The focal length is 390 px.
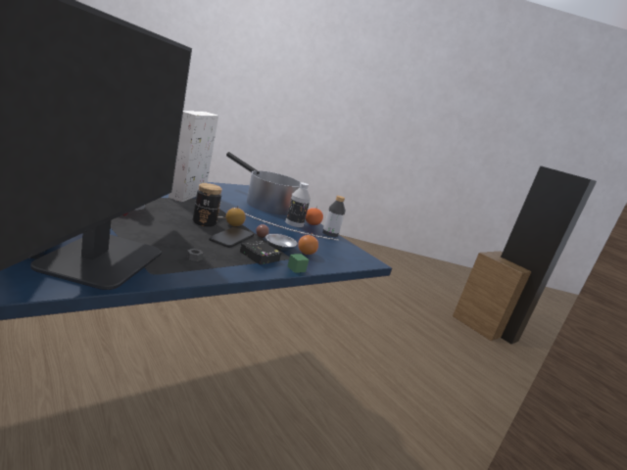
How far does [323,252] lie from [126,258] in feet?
1.870

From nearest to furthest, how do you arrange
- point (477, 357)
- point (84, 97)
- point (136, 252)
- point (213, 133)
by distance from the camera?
point (84, 97)
point (136, 252)
point (213, 133)
point (477, 357)

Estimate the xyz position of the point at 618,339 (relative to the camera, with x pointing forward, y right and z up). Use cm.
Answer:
(124.6, 96.7, -33.1)

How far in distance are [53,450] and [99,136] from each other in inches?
43.63

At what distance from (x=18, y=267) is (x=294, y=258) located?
576mm

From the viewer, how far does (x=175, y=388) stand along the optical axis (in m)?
1.612

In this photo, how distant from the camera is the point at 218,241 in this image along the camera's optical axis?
1.066 m

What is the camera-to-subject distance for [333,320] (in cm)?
244.7

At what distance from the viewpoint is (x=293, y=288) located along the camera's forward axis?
2723 millimetres

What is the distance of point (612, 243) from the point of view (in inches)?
49.45

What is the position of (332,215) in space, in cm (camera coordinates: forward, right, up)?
(135.9, 6.6, 6.6)

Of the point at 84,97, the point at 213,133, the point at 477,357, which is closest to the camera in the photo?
the point at 84,97

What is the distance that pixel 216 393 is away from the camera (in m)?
1.642

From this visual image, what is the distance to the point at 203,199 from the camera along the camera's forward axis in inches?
44.56

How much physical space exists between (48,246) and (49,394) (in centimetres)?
110.7

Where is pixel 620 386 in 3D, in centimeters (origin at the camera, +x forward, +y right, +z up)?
(124.3, 97.1, -47.9)

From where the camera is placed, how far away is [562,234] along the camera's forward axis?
8.197 ft

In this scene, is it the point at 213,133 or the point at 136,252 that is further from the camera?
the point at 213,133

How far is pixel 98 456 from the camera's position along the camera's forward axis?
1262 millimetres

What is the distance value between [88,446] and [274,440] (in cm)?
63.1

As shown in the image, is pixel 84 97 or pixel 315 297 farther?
pixel 315 297

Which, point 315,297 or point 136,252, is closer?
point 136,252

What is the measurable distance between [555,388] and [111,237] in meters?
1.505
